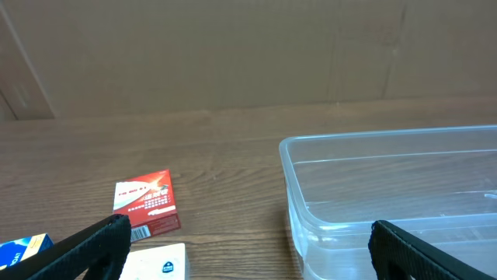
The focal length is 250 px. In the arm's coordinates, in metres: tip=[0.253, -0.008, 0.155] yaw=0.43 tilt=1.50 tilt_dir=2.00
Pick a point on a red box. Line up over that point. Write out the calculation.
Red box: pixel (144, 197)
Where the gripper would land: below the image
Gap right in the image: about -0.136 m
Gap up in the image: about 0.171 m
Image right, in the arm's axes = (cos(yaw), sin(yaw)) = (cos(0.43), sin(0.43)) = (0.909, 0.417)
Image up, in the arm's axes = (-sin(yaw), cos(yaw)) = (-0.417, 0.909)
Move = gap right * image right + gap up * image up = -0.136 * (0.909, 0.417) + 0.171 * (-0.417, 0.909) = (-0.195, 0.099) m
Target = tip + move = (0.253, -0.008) + (-0.195, 0.099) = (0.058, 0.091) m
Length of the move = sqrt((-0.195)^2 + 0.099^2) = 0.219 m
Lined up to begin with (within 0.02 m)? 0.219 >= 0.02, so no
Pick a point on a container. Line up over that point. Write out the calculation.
Container: pixel (411, 177)
Where the gripper would land: below the image
Gap right in the image: about 0.237 m
Gap up in the image: about 0.229 m
Image right, in the arm's axes = (cos(yaw), sin(yaw)) = (cos(0.43), sin(0.43)) = (0.909, 0.417)
Image up, in the arm's axes = (-sin(yaw), cos(yaw)) = (-0.417, 0.909)
Move = gap right * image right + gap up * image up = 0.237 * (0.909, 0.417) + 0.229 * (-0.417, 0.909) = (0.120, 0.307) m
Target = tip + move = (0.253, -0.008) + (0.120, 0.307) = (0.373, 0.299) m
Length of the move = sqrt(0.120^2 + 0.307^2) = 0.330 m
Lined up to begin with (within 0.02 m)? 0.330 >= 0.02, so no
